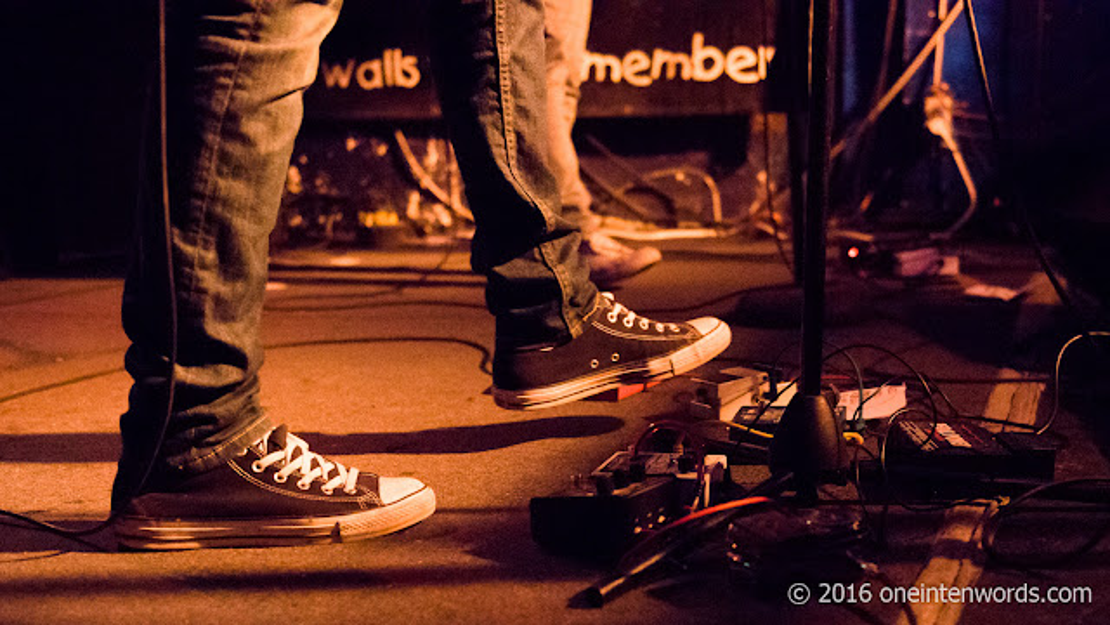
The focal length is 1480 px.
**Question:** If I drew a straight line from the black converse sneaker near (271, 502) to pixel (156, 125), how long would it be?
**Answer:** The 3D distance between the black converse sneaker near (271, 502) and pixel (156, 125) comes to 0.36m.

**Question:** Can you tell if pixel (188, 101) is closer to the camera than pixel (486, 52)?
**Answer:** yes

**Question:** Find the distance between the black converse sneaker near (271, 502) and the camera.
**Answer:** The black converse sneaker near (271, 502) appears at a camera distance of 1.36m.

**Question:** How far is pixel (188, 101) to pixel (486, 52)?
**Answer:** Taking depth into account, pixel (188, 101) and pixel (486, 52) are 0.35m apart.

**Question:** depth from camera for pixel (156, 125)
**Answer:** The camera is separated from pixel (156, 125) by 1.28m.

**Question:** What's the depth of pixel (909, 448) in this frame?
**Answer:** The estimated depth of pixel (909, 448) from the camera is 1.44m.

